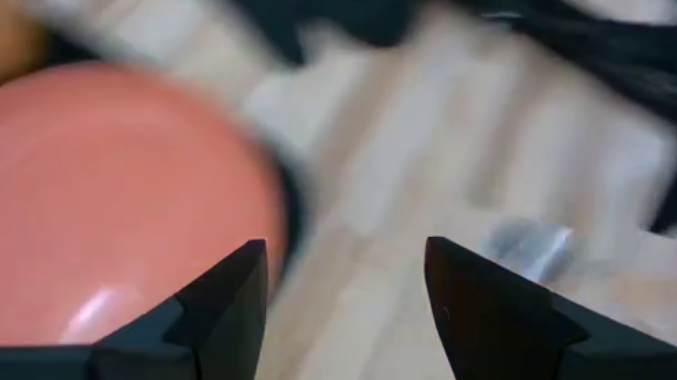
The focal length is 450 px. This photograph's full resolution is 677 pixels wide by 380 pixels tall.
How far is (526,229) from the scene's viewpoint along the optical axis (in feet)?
1.39

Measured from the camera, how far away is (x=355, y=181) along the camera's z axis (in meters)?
0.39

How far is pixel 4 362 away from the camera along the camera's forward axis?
0.110ft

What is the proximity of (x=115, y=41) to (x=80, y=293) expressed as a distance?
22.4 cm

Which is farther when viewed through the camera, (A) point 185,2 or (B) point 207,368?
(A) point 185,2

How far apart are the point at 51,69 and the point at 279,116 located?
19.4 centimetres

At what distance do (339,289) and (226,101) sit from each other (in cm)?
19.0

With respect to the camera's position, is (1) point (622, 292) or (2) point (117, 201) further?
(1) point (622, 292)

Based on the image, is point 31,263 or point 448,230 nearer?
point 31,263

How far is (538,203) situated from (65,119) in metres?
0.42

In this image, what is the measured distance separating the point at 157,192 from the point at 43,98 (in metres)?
0.11

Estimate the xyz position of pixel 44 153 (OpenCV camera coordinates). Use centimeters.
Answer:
(-22.3, -2.8, 32.0)

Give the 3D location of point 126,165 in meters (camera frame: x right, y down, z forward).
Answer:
(-0.167, -0.019, 0.337)

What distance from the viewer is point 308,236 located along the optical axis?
0.36 metres

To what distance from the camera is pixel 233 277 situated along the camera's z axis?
81mm

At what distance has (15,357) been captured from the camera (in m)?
0.03

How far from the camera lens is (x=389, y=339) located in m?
0.35

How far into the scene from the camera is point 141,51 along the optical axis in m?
0.39

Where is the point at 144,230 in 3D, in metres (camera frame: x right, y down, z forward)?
(-0.145, 0.030, 0.323)

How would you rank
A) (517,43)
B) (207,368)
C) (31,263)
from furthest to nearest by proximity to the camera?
(517,43), (31,263), (207,368)

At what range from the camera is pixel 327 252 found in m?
0.36

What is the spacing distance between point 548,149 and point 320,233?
0.847ft

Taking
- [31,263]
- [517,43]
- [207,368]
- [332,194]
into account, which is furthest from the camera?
[517,43]
